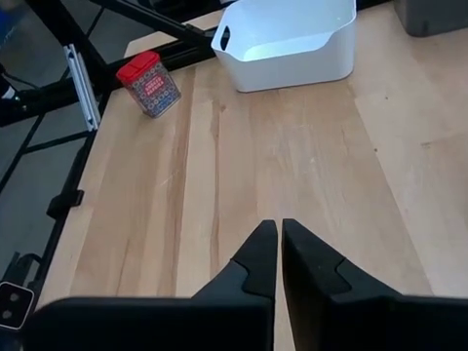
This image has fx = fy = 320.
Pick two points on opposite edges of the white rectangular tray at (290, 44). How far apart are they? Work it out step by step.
Physical span ≈ 19.6 cm
Edge pixels: (211, 46), (355, 46)
Span in the image = 355 − 211 = 144 px
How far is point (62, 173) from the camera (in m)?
1.974
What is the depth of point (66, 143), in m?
2.173
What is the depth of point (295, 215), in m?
0.336
